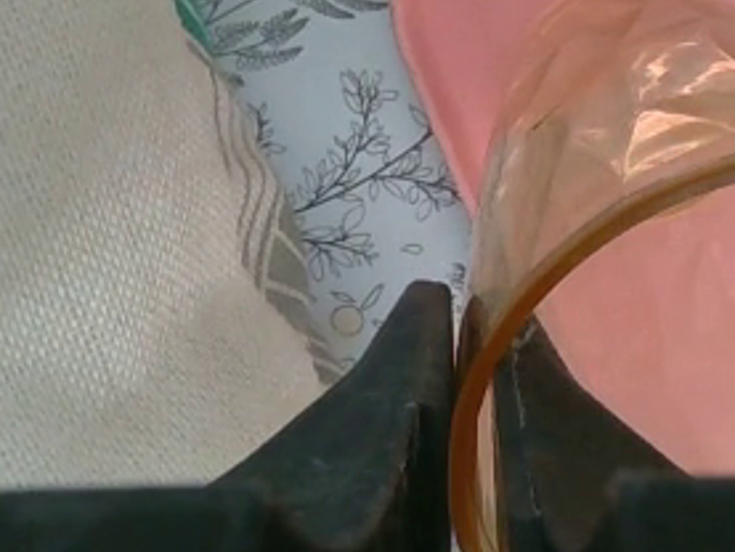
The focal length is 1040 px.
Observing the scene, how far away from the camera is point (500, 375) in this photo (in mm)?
115

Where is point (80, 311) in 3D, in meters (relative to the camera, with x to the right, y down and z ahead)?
(-0.048, 0.006, 0.181)

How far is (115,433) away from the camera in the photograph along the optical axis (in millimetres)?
184

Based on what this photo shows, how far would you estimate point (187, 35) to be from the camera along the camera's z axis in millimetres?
200

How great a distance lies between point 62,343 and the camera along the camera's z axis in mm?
179

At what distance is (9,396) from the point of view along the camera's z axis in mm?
175

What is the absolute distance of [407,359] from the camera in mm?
114

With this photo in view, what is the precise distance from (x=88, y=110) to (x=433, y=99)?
0.099m

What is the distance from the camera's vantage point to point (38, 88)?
0.173m

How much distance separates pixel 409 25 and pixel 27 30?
0.105m

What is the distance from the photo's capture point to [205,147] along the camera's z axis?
0.666ft

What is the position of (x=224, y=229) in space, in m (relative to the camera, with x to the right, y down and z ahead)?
(-0.027, -0.009, 0.206)

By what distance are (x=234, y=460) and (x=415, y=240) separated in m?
0.196

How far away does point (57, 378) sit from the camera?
17.9 cm

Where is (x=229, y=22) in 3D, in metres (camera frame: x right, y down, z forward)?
(-0.036, -0.066, 0.271)
